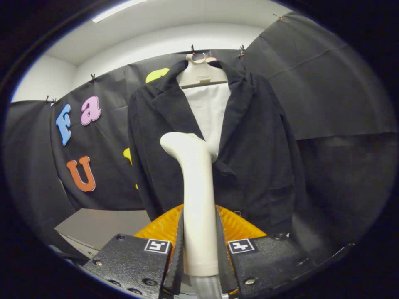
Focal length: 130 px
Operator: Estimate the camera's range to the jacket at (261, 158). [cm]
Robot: 28.7
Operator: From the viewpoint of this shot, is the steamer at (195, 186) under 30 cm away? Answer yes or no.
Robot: yes
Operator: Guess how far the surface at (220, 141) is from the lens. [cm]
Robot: 28.1
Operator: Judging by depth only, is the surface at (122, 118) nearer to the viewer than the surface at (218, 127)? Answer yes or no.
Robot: no
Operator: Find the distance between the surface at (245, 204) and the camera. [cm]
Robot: 27.5
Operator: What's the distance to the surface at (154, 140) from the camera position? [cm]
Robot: 27.1
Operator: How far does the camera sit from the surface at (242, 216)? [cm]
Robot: 26.9
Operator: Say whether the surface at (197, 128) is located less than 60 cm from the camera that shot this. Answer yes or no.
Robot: yes
